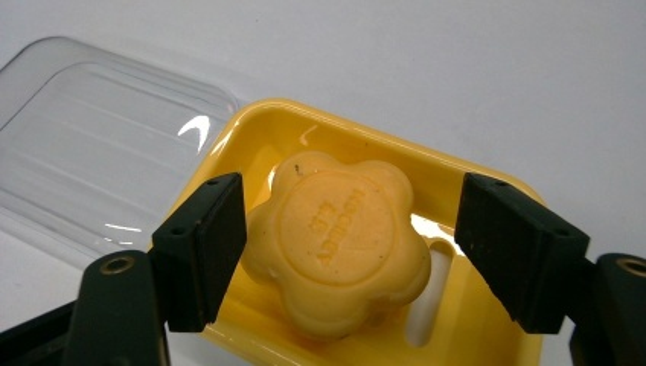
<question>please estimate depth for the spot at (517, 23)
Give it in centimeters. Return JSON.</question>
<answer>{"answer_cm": 20.4}</answer>
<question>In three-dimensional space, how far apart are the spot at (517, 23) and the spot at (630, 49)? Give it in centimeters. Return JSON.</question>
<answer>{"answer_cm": 6.4}</answer>
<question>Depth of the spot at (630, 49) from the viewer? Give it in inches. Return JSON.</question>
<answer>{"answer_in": 7.6}</answer>
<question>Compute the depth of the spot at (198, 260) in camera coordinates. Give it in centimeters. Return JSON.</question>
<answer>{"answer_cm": 6.8}</answer>
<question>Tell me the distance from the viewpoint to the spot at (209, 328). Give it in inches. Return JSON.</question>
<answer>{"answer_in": 4.1}</answer>
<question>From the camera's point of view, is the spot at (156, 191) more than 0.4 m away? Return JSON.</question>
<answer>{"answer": false}</answer>
